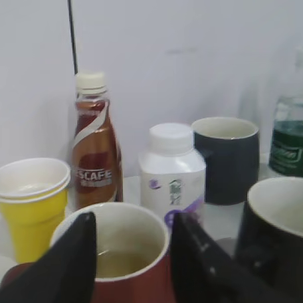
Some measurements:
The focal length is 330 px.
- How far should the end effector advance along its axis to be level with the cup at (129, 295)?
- roughly 37 millimeters
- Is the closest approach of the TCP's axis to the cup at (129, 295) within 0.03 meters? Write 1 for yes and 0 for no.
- 0
